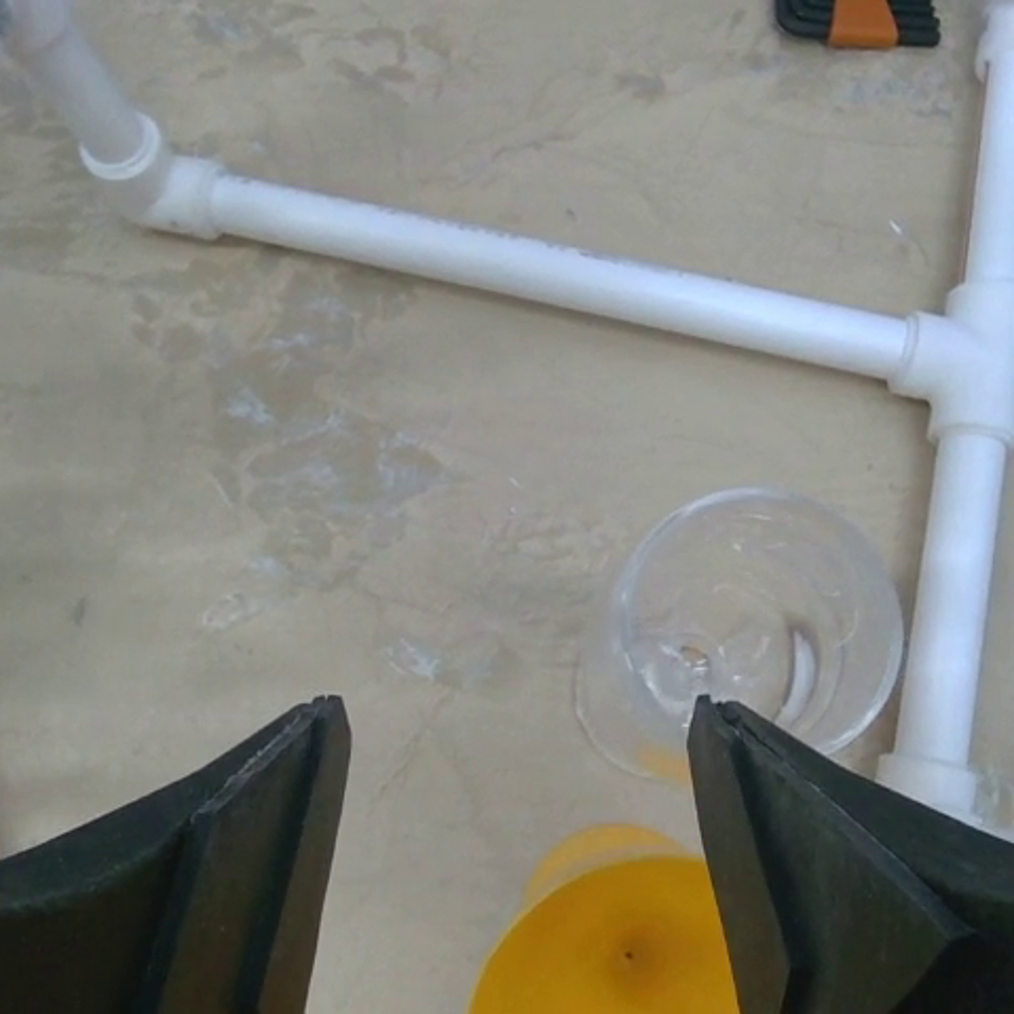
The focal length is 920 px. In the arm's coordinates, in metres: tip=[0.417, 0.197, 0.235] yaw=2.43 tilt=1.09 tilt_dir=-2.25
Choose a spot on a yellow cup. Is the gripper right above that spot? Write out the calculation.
Yellow cup: pixel (613, 949)
Spot straight below the gripper: (558, 806)
Gap right in the image ≈ 0.016 m
Gap up in the image ≈ -0.037 m
Image right, in the arm's axes = (cos(yaw), sin(yaw)) = (cos(2.43), sin(2.43)) = (-0.757, 0.653)
Image up, in the arm's axes = (-sin(yaw), cos(yaw)) = (-0.653, -0.757)
Move = gap right × image right + gap up × image up = 0.016 × (-0.757, 0.653) + (-0.037) × (-0.653, -0.757) = (0.012, 0.038) m
New position = tip + move = (0.417, 0.197) + (0.012, 0.038) = (0.429, 0.235) m
Length of the move = √(0.012² + 0.038²) = 0.040 m
Lined up (within 0.02 m)? 0.040 ≥ 0.02, so no
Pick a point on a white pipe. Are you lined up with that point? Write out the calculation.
White pipe: pixel (738, 315)
Spot straight below the gripper: (558, 806)
Gap right in the image ≈ 0.078 m
Gap up in the image ≈ 0.189 m
Image right, in the arm's axes = (cos(yaw), sin(yaw)) = (cos(2.43), sin(2.43)) = (-0.757, 0.653)
Image up, in the arm's axes = (-sin(yaw), cos(yaw)) = (-0.653, -0.757)
Move = gap right × image right + gap up × image up = 0.078 × (-0.757, 0.653) + 0.189 × (-0.653, -0.757) = (-0.182, -0.092) m
New position = tip + move = (0.417, 0.197) + (-0.182, -0.092) = (0.235, 0.105) m
Length of the move = √((-0.182)² + (-0.092)²) = 0.204 m
Lined up (within 0.02 m)? 0.204 ≥ 0.02, so no
